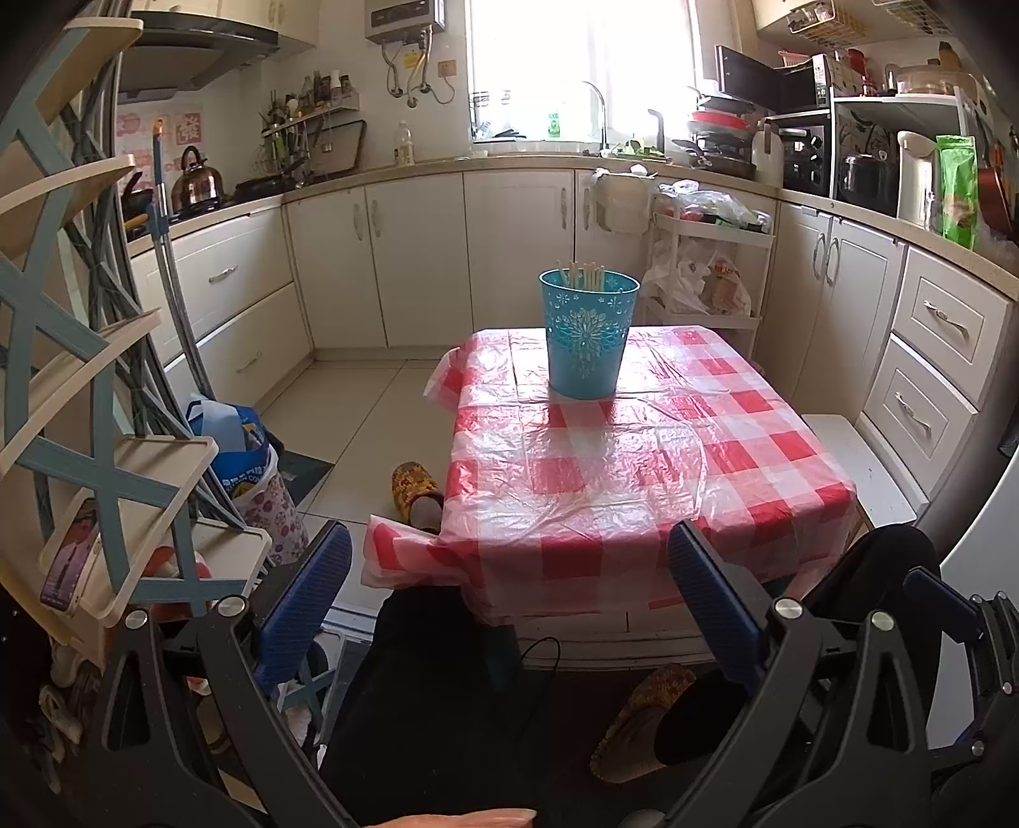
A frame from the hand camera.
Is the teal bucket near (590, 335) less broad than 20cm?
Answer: yes
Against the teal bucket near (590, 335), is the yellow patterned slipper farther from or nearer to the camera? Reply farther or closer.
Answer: farther
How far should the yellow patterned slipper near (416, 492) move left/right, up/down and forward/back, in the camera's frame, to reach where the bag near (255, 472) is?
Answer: 28.3cm left; 6.4cm up; 21.7cm back
